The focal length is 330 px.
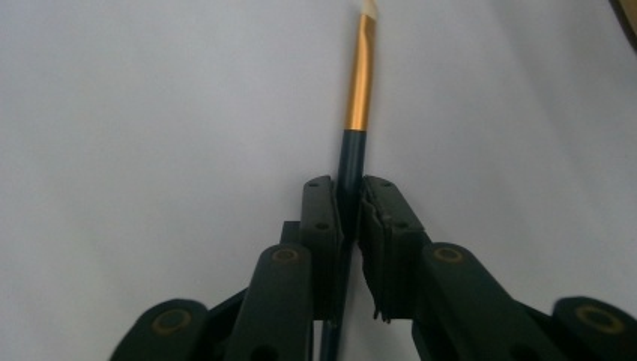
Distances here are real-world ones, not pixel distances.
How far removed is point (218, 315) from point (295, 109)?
0.232 feet

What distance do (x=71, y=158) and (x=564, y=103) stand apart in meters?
0.169

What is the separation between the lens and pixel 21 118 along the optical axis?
4.45 inches

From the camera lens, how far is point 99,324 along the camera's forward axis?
0.117 meters

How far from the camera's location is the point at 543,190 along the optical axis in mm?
109

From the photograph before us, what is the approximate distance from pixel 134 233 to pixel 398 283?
0.093 meters

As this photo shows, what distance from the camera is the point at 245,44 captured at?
109 mm

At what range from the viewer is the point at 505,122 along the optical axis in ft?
0.355

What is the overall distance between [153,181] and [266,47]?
0.060 meters

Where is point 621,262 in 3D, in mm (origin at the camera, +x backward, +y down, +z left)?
(-110, 28, -103)

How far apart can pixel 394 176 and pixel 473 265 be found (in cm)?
5.1

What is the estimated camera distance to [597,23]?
10.5cm

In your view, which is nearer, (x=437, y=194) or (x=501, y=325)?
(x=501, y=325)

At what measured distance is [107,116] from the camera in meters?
0.112

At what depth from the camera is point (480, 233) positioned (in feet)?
0.363

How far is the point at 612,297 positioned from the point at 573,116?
63 millimetres

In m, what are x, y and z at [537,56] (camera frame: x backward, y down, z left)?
(-0.107, -0.041, -0.072)

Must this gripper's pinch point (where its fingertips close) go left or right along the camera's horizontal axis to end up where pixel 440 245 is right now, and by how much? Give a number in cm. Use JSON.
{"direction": "right", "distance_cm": 1.7}

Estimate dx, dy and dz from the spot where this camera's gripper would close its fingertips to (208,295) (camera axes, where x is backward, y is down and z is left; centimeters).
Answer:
(-0.3, 3.4, 4.8)

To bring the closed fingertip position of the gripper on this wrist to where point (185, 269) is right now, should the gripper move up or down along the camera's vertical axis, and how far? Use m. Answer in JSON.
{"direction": "down", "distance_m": 0.025}

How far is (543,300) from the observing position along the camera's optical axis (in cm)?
11.1

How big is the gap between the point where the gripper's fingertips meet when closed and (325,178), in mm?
12

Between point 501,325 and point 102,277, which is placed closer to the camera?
point 501,325

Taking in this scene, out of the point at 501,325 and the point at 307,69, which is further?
the point at 307,69

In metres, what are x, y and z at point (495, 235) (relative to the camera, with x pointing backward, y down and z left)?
(-0.111, 0.019, -0.060)
